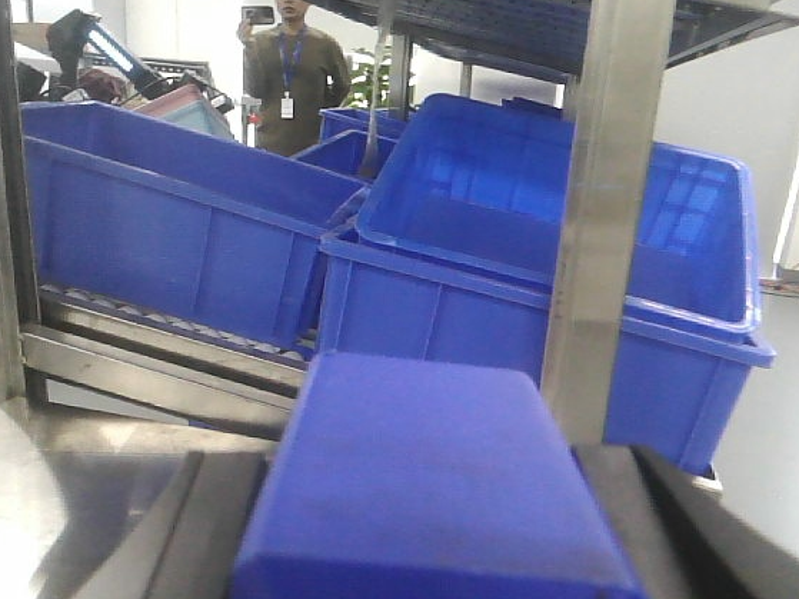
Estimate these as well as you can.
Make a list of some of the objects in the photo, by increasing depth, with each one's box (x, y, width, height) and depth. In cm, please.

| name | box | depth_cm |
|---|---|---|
| blue plastic bin | [317, 232, 458, 241] | 71.4 |
| blue plastic bin | [23, 103, 339, 244] | 82.3 |
| blue plastic bin | [357, 94, 402, 248] | 100.1 |
| blue plastic bin | [293, 130, 104, 50] | 143.0 |

